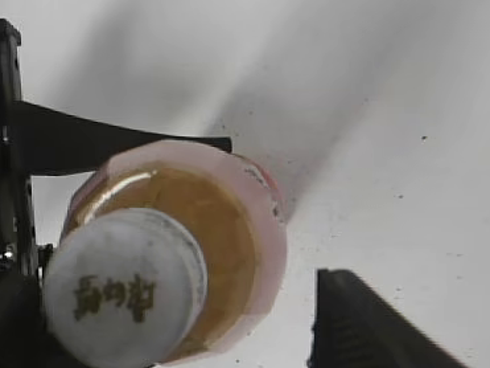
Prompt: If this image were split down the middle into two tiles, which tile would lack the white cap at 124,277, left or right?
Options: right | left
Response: right

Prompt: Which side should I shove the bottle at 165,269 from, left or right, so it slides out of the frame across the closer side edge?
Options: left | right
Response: right

